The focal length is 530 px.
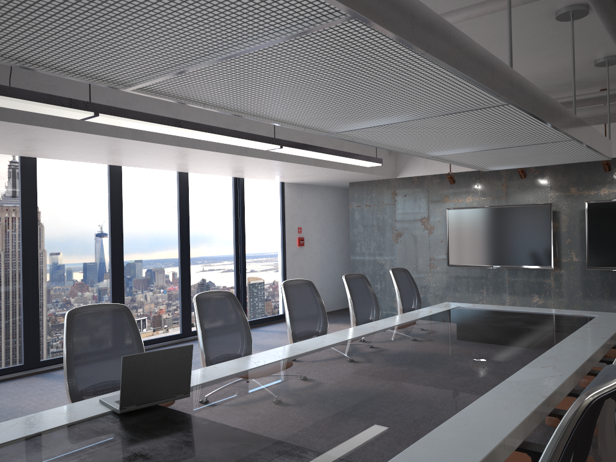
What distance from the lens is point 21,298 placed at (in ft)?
20.5

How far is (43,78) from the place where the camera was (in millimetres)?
4564

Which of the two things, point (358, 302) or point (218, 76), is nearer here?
point (218, 76)

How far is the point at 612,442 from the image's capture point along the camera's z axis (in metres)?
2.15

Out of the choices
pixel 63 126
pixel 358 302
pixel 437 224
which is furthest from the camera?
pixel 437 224

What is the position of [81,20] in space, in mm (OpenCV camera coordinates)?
(-770, -715, 1814)

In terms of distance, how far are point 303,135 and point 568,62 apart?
3331mm

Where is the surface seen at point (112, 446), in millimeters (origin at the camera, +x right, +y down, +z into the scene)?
(-776, 855, 2122)

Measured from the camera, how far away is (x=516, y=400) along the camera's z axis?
2.57 meters

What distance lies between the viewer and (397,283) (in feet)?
19.7

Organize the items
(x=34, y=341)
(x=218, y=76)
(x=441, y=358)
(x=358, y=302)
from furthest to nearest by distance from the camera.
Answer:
(x=34, y=341) → (x=358, y=302) → (x=441, y=358) → (x=218, y=76)

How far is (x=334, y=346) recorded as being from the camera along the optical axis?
155 inches

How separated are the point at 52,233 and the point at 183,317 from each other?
93.1 inches

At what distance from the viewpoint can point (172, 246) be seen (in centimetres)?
798

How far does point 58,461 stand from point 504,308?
186 inches

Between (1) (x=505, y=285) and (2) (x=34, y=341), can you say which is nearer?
(2) (x=34, y=341)

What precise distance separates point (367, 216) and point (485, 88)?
7086 mm

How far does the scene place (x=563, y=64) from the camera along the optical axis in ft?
18.9

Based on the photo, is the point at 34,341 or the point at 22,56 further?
the point at 34,341

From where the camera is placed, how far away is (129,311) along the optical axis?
341 cm

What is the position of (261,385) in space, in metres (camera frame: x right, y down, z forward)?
(-0.25, 0.85, 2.93)

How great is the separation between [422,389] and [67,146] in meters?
4.45

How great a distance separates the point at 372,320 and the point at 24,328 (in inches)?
160
